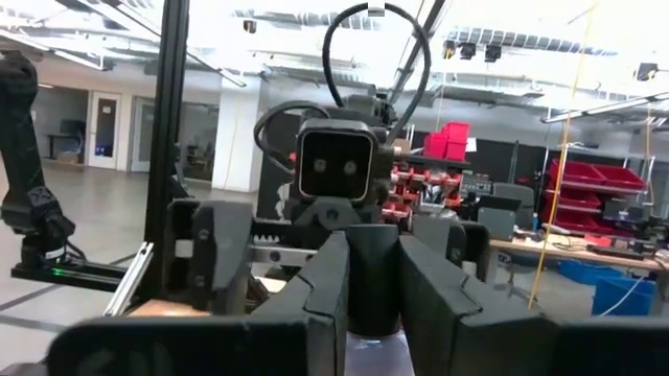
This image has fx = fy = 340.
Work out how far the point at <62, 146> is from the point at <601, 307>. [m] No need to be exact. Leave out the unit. 6.9
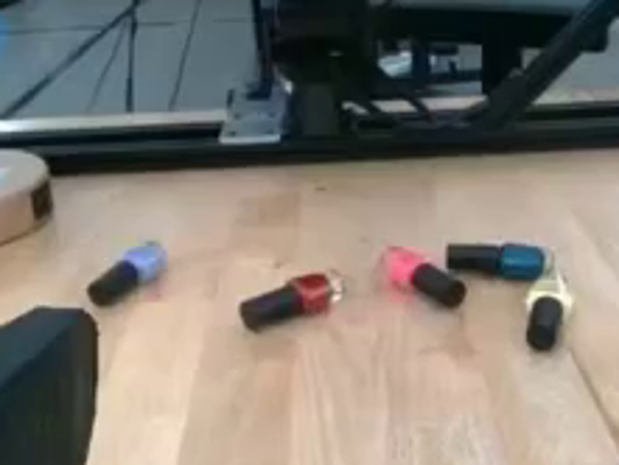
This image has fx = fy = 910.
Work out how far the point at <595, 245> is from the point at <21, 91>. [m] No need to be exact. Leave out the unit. 3.6
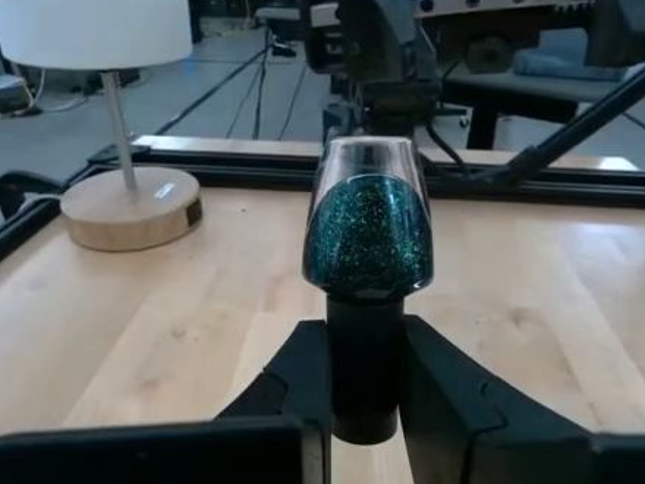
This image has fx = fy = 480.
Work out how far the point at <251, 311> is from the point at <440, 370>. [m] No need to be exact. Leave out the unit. 0.3
